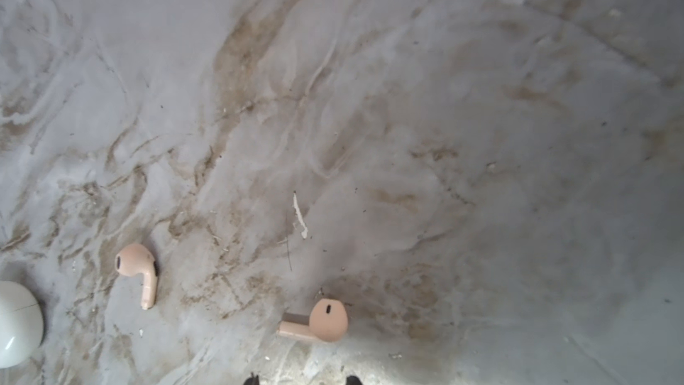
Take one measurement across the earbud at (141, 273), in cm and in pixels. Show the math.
True span ≈ 2.7 cm
Opposite edges: (124, 247), (155, 293)
Apparent span = √((155 - 124)² + (293 - 247)²) = 55 px
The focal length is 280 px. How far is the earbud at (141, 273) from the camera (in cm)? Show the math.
Depth = focal length · true span / apparent span = 280 · 2.7 / 55 = 13.7 cm
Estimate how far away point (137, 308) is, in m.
0.155
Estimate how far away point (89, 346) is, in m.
0.169
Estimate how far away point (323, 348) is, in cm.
12.4
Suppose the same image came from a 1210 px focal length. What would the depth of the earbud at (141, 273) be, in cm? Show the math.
Depth = focal length · true span / apparent span = 1210 · 2.7 / 55 = 59.4 cm
